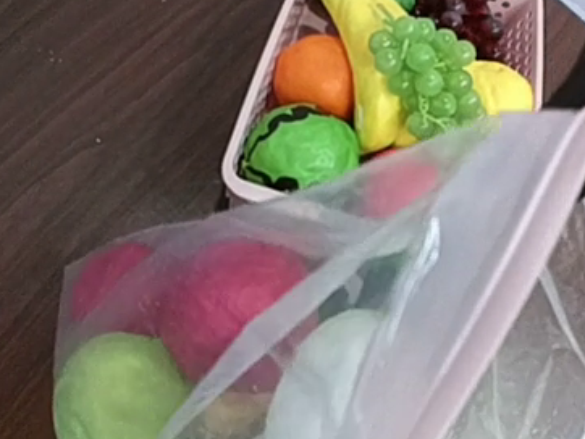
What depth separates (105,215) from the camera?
0.384 metres

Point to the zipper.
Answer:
(514, 283)

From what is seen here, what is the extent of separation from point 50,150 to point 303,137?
0.202 metres

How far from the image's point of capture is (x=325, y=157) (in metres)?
0.340

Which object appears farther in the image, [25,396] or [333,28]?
[333,28]

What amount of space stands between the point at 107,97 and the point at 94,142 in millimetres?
41

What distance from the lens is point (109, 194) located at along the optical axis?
0.390m

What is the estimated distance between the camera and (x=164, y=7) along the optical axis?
455 mm

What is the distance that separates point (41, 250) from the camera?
36.7cm

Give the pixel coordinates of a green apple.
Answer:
[115, 404]

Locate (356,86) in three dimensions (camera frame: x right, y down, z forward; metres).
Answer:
(0.042, -0.092, 0.364)

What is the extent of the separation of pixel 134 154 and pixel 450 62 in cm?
23.8

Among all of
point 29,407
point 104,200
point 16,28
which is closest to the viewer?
point 29,407

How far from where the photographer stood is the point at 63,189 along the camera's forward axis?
386 mm

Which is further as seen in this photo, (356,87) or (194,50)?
(194,50)

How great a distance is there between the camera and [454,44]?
12.95 inches

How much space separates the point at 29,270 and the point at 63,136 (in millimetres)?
107

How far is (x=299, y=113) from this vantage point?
348 millimetres

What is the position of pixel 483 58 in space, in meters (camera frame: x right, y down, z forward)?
(0.151, -0.131, 0.405)
